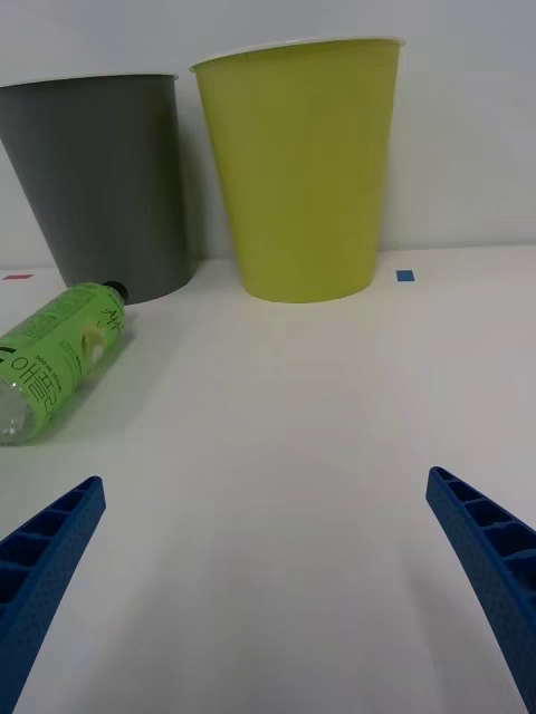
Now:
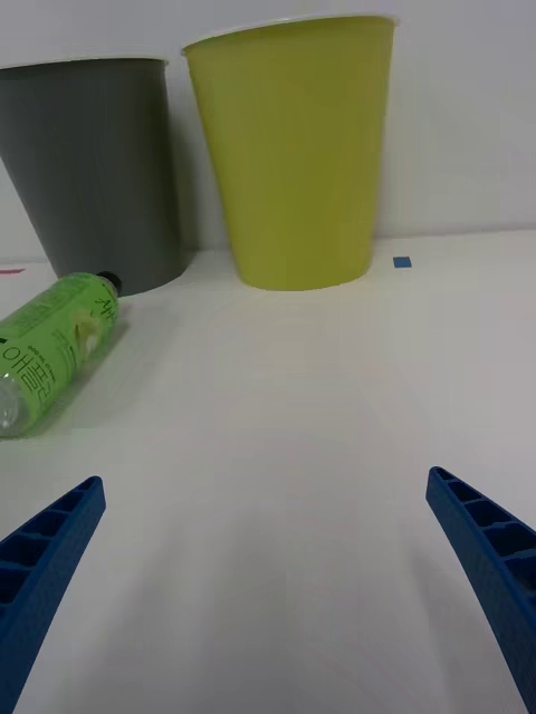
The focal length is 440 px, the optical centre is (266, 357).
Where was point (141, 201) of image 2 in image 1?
[148, 212]
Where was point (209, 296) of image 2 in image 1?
[214, 306]
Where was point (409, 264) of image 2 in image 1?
[412, 278]
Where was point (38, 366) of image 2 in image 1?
[45, 376]
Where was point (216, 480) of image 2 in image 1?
[215, 491]
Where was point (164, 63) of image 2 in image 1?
[174, 77]
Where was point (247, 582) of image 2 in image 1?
[243, 594]
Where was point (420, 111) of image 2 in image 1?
[425, 125]
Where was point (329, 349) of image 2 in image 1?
[331, 362]
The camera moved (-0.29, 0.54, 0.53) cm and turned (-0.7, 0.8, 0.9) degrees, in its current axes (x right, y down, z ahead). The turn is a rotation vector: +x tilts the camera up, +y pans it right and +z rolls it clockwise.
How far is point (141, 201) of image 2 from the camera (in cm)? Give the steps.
In image 1: (148, 212)
Lens distortion: small
Corrected for the turn = (148, 212) rotated by (0.7, -0.8, -0.9) degrees = (139, 207)
Disparity in y = 207 - 201 = 6 px, too small to triangulate
Depth by eye ≈ 46.7 cm
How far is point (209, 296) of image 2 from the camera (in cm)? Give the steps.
In image 1: (214, 306)
Lens distortion: small
Corrected for the turn = (214, 306) rotated by (0.7, -0.8, -0.9) degrees = (207, 301)
Disparity in y = 301 - 296 = 5 px, too small to triangulate
Depth by eye ≈ 47.7 cm
